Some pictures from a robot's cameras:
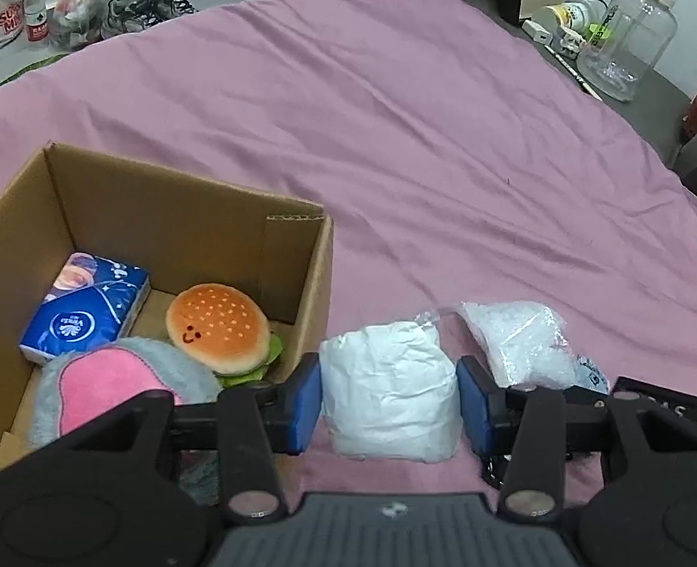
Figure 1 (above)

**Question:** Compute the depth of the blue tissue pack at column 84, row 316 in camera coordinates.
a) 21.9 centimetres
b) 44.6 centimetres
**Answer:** a

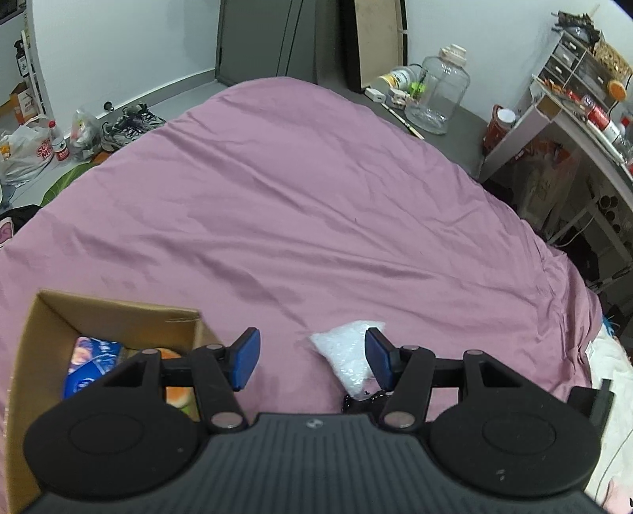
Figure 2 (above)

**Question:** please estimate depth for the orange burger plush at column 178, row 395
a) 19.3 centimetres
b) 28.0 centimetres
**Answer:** a

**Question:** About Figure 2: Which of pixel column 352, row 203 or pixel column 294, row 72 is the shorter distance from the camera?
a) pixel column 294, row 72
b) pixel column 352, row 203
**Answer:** b

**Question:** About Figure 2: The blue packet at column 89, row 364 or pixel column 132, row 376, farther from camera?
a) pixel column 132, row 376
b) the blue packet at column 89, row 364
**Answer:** b

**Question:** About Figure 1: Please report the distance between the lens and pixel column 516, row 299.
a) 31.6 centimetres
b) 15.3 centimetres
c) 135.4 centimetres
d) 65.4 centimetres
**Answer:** a

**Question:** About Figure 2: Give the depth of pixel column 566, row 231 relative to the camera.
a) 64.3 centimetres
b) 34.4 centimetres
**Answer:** a

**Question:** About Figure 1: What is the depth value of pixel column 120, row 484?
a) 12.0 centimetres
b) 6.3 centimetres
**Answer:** b

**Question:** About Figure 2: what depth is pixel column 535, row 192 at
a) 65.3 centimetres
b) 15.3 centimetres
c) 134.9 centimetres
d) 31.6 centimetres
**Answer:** a

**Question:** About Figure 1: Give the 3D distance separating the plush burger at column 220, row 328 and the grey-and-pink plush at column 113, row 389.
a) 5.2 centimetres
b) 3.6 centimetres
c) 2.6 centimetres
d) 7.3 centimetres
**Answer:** d

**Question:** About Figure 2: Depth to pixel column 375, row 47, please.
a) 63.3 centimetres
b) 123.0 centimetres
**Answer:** a

